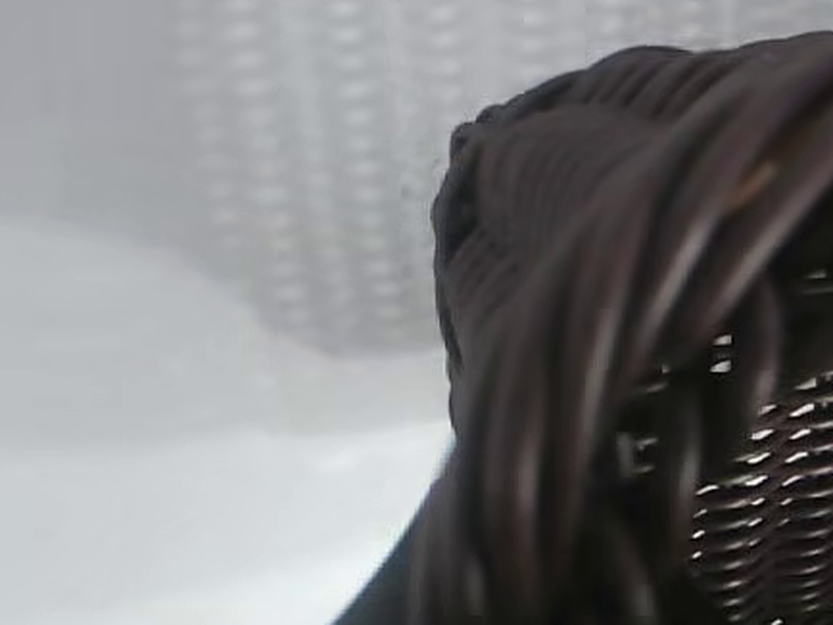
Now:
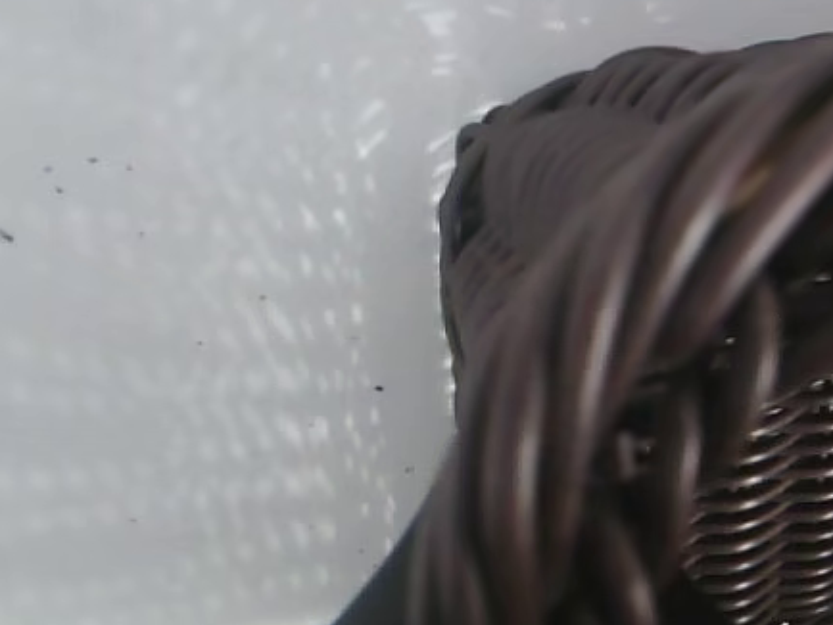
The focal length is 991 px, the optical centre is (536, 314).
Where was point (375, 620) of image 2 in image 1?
on the gripper
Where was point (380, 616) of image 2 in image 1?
on the gripper
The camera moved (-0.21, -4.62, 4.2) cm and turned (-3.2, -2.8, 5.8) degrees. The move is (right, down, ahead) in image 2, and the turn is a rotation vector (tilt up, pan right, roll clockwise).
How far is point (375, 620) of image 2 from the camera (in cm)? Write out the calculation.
Same point in image 1: it moves with the camera, so can't triangulate
Depth: about 8.4 cm
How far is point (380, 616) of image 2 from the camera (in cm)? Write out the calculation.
Same point in image 1: it moves with the camera, so can't triangulate
Depth: about 8.4 cm
